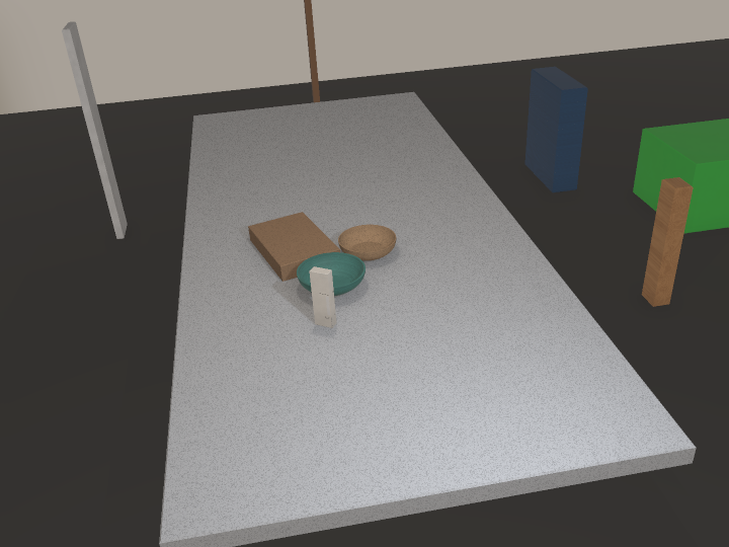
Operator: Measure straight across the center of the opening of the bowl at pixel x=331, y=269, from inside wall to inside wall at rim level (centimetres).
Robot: 10.7 cm
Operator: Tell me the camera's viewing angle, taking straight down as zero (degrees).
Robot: 59°
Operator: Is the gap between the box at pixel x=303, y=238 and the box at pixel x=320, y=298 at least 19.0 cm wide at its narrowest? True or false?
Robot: false
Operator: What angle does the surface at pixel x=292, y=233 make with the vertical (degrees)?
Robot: 90°
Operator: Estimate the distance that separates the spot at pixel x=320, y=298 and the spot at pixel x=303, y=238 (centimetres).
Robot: 23.2 cm
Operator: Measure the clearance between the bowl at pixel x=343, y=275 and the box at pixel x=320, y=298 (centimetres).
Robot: 3.7 cm
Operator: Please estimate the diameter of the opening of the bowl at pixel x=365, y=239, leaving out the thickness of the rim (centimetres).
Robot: 9.9 cm
